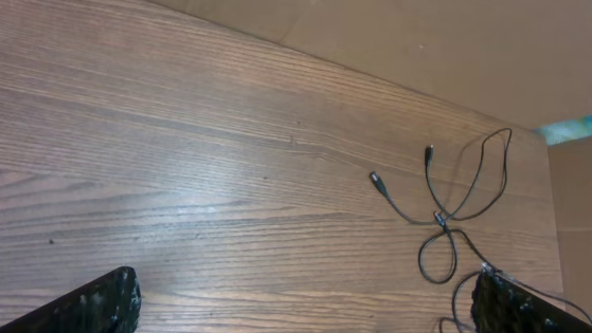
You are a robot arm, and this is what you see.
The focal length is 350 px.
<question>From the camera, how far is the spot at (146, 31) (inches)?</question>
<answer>18.5</answer>
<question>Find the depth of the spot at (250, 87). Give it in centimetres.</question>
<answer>52.0</answer>
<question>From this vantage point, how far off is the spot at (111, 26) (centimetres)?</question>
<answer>45.2</answer>
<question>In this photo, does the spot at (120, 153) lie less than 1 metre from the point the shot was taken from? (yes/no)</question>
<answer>yes</answer>
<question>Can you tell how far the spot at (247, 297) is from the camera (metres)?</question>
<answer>0.459</answer>
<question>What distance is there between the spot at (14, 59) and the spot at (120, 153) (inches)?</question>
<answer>5.9</answer>
